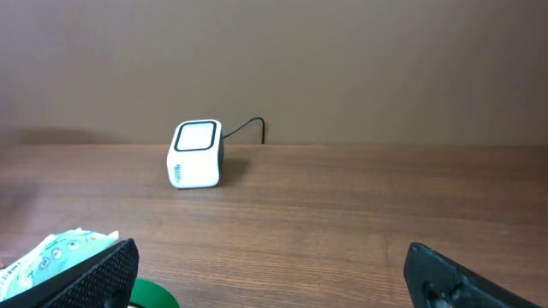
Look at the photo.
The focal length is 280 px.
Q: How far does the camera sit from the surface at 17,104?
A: Maybe 28.3 inches.
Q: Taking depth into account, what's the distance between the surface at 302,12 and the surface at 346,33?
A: The distance is about 3.6 inches.
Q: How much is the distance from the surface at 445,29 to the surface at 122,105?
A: roughly 27.6 inches
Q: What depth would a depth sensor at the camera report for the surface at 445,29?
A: The depth is 19.2 inches.
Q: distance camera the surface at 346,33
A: 20.4 inches from the camera.
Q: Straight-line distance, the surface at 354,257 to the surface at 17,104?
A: 35.2 inches or so.
